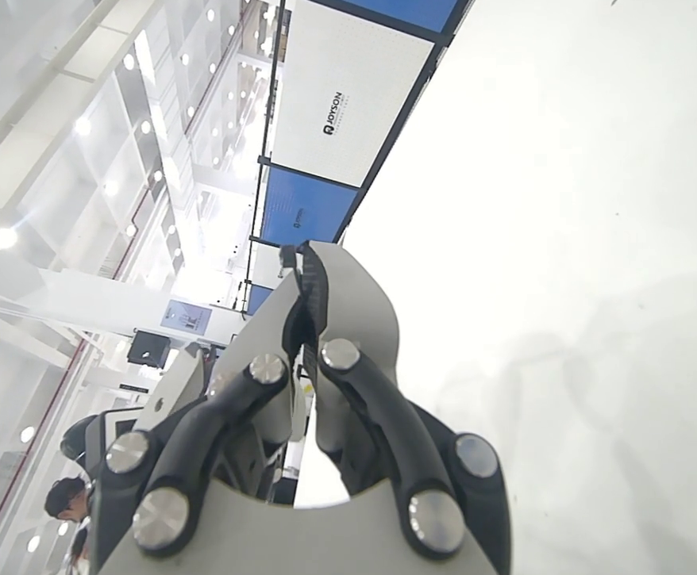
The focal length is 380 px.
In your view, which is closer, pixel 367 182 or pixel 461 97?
pixel 461 97

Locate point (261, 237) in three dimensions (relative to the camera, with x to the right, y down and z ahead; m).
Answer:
(-1.003, -0.586, 4.099)

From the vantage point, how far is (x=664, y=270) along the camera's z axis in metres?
0.14

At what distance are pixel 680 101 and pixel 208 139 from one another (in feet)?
26.98

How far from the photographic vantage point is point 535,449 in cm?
16.5

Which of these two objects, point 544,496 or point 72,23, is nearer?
point 544,496

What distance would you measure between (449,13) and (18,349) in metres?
8.10

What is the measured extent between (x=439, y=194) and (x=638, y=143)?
0.18m

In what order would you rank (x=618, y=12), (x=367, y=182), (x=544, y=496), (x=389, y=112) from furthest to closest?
(x=367, y=182)
(x=389, y=112)
(x=618, y=12)
(x=544, y=496)

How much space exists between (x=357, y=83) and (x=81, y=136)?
6.12 meters

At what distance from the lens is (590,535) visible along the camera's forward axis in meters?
0.13

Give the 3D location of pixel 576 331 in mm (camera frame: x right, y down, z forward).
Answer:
(95, 18, 162)

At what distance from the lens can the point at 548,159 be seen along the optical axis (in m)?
0.20

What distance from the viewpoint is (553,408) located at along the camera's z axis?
16.2cm

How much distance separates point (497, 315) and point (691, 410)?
0.10 meters

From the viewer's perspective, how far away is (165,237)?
22.803 feet

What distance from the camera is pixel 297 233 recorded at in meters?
3.94

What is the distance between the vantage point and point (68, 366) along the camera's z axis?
21.488 ft

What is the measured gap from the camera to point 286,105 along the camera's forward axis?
2.64 m

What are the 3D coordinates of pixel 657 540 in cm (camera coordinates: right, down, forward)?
(8.9, 7.3, 11.5)

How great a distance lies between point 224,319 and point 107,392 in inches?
132.82

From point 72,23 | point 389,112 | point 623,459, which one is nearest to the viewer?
point 623,459

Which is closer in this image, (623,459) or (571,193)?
(623,459)
